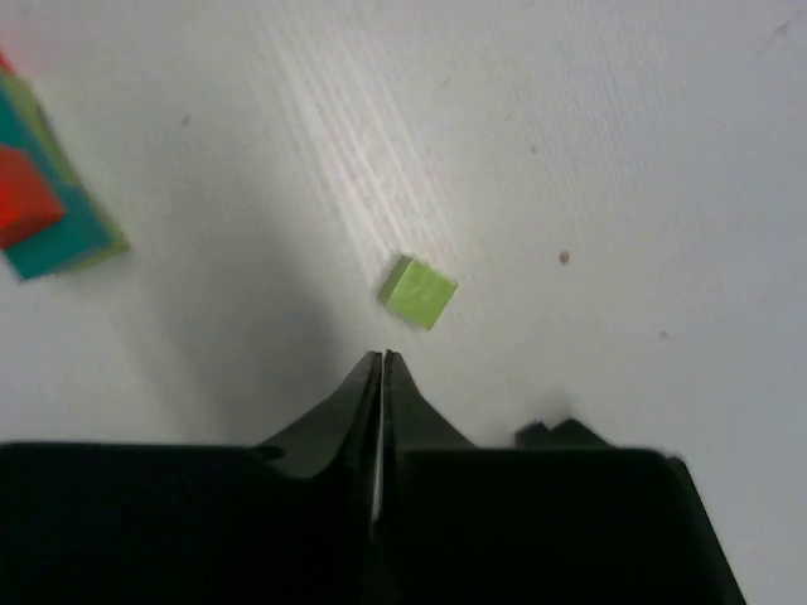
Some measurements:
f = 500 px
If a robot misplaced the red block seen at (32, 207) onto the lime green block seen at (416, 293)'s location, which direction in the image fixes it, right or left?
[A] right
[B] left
[B]
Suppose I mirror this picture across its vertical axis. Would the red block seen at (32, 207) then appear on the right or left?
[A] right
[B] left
[A]
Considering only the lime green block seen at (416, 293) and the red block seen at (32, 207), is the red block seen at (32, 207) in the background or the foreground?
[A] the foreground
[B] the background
[A]
